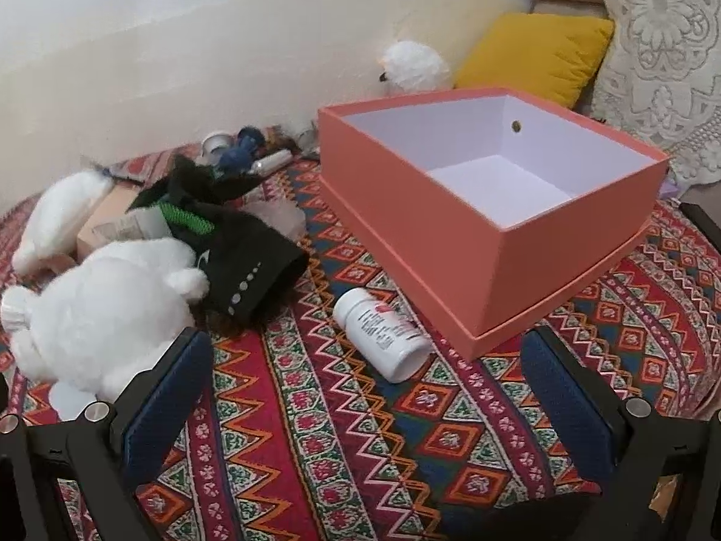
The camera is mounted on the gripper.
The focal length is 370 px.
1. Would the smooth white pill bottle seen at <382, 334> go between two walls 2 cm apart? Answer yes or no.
no
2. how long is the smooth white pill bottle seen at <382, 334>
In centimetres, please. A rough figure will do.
9
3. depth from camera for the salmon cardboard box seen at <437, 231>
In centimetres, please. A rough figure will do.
29
